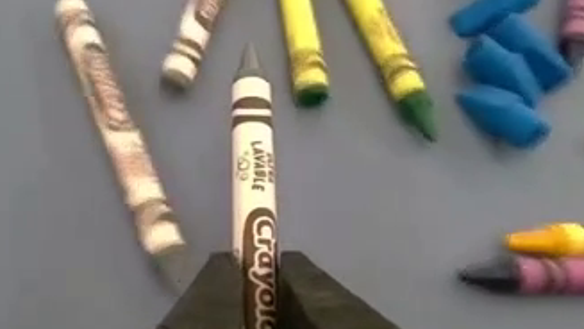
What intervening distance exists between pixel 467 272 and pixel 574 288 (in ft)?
0.081

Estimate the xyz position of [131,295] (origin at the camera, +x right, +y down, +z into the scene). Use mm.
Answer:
(-36, 30, 126)

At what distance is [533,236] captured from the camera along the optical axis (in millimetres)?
149

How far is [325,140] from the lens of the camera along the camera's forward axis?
157 millimetres

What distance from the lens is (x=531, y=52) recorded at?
0.579ft

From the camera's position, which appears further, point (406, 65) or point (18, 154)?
point (406, 65)

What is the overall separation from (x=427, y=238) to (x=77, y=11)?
4.32 inches

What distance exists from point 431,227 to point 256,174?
0.057m

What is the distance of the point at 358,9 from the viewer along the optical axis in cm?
17.7

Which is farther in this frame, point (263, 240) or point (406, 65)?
point (406, 65)

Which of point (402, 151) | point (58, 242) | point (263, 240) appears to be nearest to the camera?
point (263, 240)

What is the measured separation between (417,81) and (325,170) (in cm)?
3.6

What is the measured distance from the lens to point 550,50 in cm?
17.8

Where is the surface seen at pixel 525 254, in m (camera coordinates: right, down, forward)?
(0.056, 0.022, 0.151)

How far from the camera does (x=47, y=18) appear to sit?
159 mm

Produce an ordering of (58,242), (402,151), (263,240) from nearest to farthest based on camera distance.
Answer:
(263,240), (58,242), (402,151)

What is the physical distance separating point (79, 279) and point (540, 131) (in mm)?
122

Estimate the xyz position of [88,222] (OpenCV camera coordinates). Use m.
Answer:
(-0.048, 0.014, 0.132)

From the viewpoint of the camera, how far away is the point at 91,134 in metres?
0.144

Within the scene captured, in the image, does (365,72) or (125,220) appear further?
(365,72)

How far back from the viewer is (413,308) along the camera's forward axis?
0.140 meters

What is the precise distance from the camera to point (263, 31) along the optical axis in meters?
0.172
